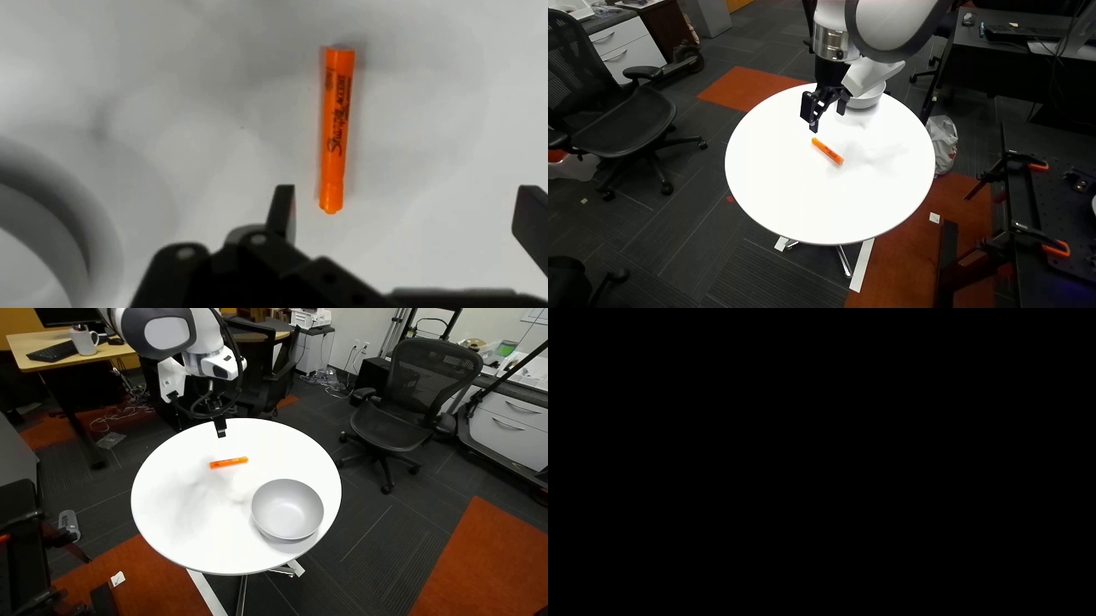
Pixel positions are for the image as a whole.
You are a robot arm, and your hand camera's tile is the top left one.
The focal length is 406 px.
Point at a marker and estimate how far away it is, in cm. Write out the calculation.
Position in the image: (336, 125)
Edge pixels: (321, 130), (348, 131)
Span in the image = √((348 − 321)² + (131 − 130)²) = 27 px
Real span ≈ 1.8 cm
Distance = focal length × real span ÷ span in the image = 406 × 1.8 ÷ 27 = 27.1 cm
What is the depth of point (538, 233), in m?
0.141
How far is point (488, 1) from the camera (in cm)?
25.6
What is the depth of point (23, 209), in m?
0.246
